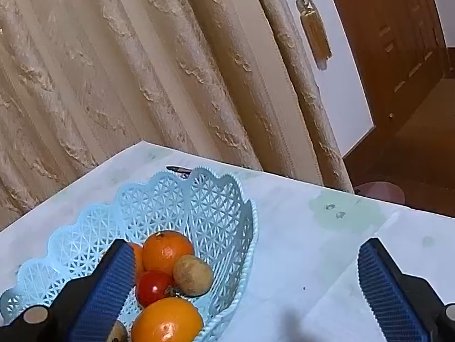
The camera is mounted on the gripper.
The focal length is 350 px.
> What is the true 3D distance from the orange at <163, 330> to the pale yellow fruit at <192, 273> (centimeters)?
5.0 centimetres
> How much distance separates the camera from the basket at <205, 205> (centimeters)?
25.7 centimetres
> Is the pale yellow fruit at <192, 273>'s width under 1.3 centimetres?
nope
> What's the distance between the red tomato at <154, 284> and the basket at <205, 205> (centimeters)?
7.3 centimetres
